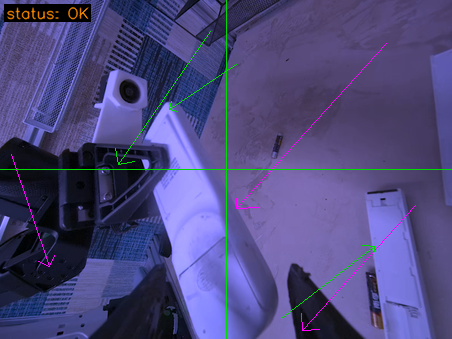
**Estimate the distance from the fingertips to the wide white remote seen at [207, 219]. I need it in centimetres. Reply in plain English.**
The separation between the fingertips and the wide white remote seen at [207, 219] measures 2.8 centimetres.

